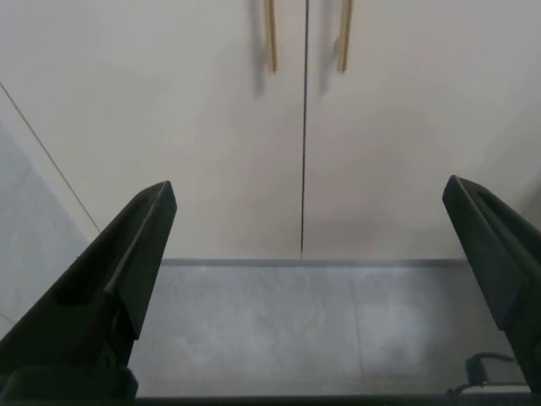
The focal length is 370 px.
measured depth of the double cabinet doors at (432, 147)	51.8 cm
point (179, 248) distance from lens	70.6 cm
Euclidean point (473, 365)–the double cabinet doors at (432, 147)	33.0 cm
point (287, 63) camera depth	42.4 cm
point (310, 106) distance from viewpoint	46.9 cm
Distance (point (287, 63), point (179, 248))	42.2 cm
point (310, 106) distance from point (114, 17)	23.9 cm
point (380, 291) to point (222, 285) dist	34.8 cm
